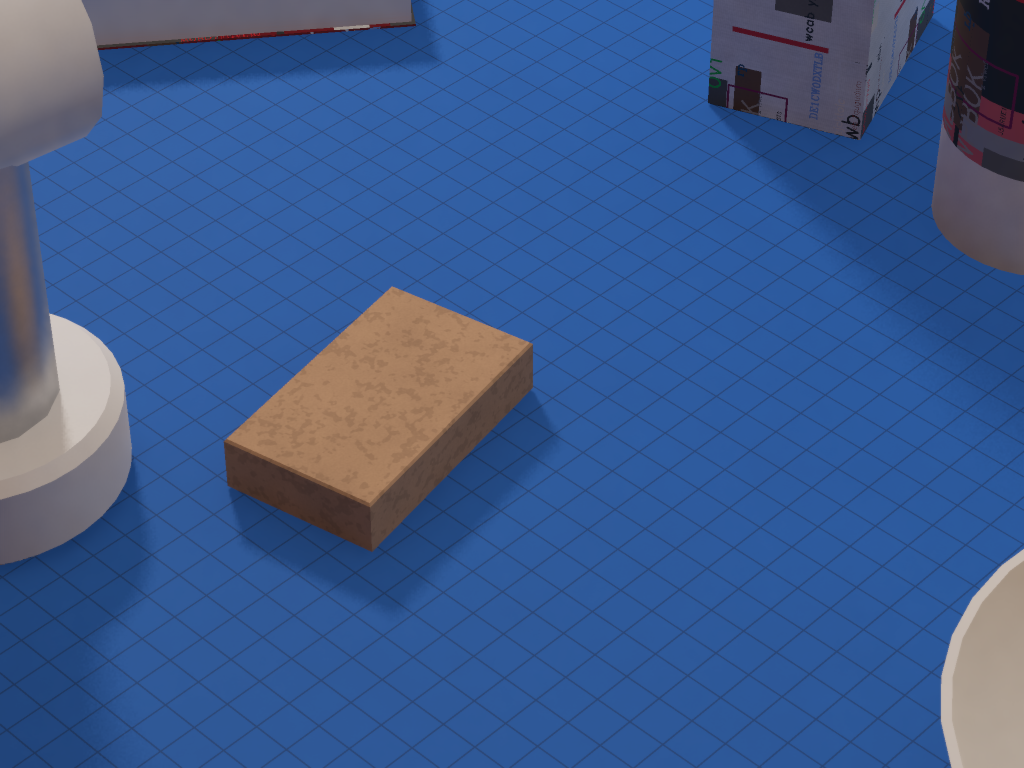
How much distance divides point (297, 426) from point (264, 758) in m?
0.125

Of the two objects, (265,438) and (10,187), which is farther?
(265,438)

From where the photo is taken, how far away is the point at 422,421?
0.889 meters

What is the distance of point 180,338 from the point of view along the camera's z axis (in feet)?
3.130

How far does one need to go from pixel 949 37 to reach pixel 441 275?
252mm

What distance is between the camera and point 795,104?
1045mm

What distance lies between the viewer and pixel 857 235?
39.34 inches

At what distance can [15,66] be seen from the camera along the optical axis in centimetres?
77.7

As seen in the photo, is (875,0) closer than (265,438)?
No

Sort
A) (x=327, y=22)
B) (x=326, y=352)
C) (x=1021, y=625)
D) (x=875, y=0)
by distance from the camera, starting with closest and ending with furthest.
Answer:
(x=1021, y=625) → (x=326, y=352) → (x=875, y=0) → (x=327, y=22)

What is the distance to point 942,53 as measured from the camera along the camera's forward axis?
1.090 m

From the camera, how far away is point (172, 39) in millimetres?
1094

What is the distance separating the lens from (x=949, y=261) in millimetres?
988

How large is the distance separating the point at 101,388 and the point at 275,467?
0.061 meters

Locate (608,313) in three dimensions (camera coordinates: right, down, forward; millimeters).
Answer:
(34, -25, 965)

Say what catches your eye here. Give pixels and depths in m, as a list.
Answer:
- box (379, 417): 0.891 m

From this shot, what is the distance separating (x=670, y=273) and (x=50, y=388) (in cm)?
23.5

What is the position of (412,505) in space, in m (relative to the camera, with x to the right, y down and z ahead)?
(-0.032, 0.039, 0.885)
